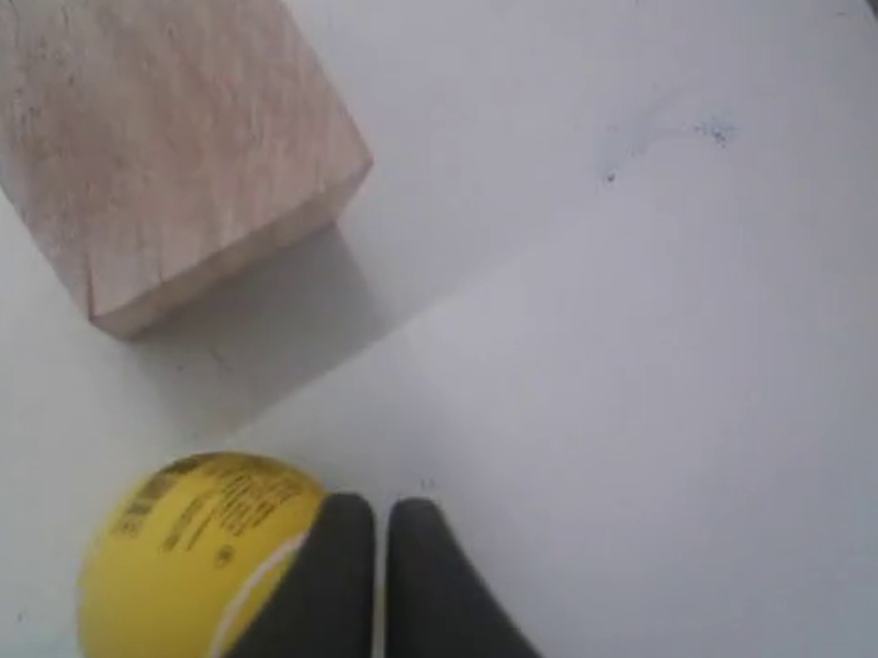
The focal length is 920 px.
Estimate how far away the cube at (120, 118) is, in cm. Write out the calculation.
True span ≈ 6.1 cm
Opposite edges: (4, 190), (289, 15)
Apparent span = √((289 - 4)² + (190 - 15)²) = 334 px
Distance from the camera = focal length · true span / apparent span = 920 · 6.1 / 334 = 16.8 cm
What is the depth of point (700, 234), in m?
0.256
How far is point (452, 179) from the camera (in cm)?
24.4
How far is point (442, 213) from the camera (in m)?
0.242
